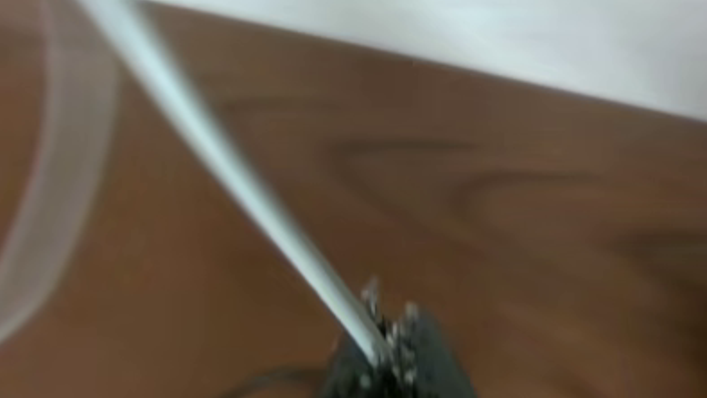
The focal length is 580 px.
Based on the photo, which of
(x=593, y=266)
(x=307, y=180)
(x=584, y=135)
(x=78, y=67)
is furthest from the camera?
(x=78, y=67)

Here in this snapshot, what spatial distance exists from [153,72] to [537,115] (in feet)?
1.10

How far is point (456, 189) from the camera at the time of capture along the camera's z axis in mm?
379

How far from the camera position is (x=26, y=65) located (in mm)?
570

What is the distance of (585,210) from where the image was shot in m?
0.35

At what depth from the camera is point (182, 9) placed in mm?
564

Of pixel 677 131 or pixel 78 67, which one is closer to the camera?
pixel 677 131

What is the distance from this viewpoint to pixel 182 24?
55.0 cm

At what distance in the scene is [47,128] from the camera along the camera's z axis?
20.04 inches

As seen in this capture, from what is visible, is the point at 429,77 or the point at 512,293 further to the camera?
the point at 429,77

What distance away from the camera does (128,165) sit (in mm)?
459

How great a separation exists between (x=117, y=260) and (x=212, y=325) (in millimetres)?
95

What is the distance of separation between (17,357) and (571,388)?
1.108 ft

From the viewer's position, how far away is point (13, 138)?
1.676ft

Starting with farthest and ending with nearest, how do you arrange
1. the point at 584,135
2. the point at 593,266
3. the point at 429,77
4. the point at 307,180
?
1. the point at 429,77
2. the point at 307,180
3. the point at 584,135
4. the point at 593,266

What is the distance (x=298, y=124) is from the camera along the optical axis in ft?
1.45

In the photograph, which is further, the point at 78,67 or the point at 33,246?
the point at 78,67

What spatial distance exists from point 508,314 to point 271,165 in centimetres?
19.8

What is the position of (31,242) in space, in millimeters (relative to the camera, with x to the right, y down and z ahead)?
(-236, 31, 440)

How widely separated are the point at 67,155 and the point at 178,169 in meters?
0.11

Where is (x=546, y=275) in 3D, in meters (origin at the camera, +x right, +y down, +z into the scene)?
(0.111, 0.043, 0.334)

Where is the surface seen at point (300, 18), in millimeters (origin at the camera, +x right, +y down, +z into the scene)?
(-46, -157, 498)

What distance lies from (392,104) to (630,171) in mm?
172
